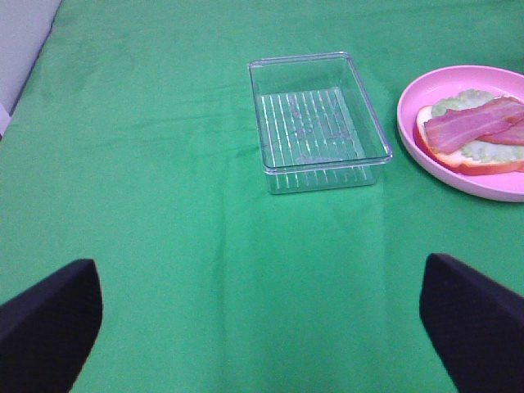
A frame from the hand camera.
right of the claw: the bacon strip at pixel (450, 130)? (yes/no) Yes
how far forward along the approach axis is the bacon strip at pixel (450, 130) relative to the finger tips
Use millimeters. 343
